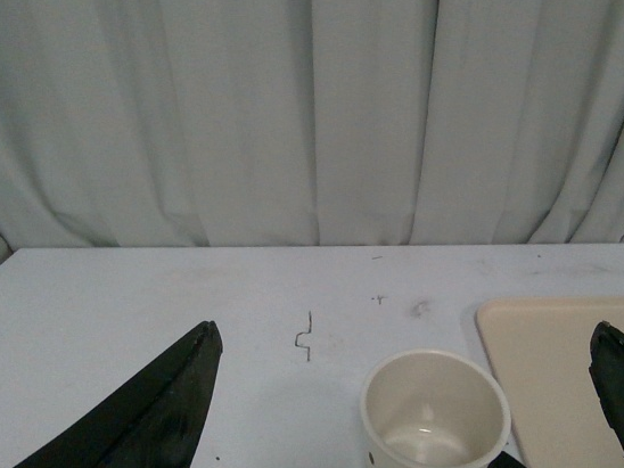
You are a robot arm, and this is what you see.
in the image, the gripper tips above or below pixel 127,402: Above
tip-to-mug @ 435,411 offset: Right 2.2 inches, then down 9.4 inches, then forward 6.5 inches
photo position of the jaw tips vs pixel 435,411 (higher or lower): Higher
